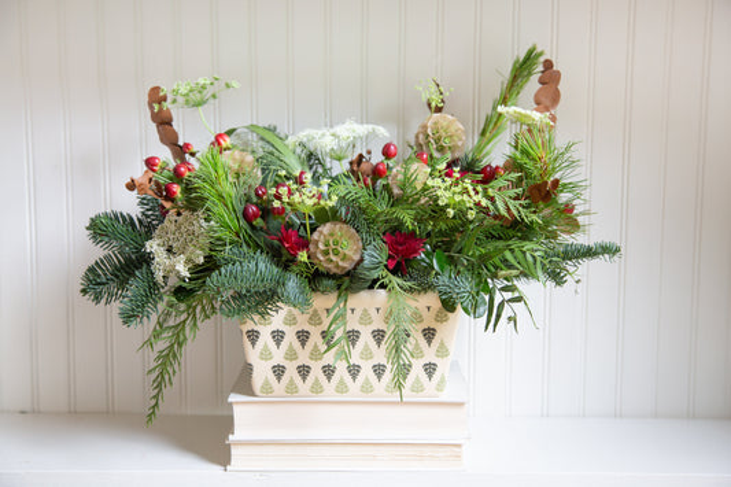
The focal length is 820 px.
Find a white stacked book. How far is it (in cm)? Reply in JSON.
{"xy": [347, 430], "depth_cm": 85.6}
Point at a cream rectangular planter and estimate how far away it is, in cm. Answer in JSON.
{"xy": [368, 369], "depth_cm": 84.5}
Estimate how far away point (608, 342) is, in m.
1.033
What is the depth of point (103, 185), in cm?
101.6
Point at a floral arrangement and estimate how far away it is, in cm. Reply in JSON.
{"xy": [344, 220], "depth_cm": 81.4}
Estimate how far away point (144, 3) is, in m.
0.997
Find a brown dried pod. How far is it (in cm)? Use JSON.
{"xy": [163, 122], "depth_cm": 89.6}
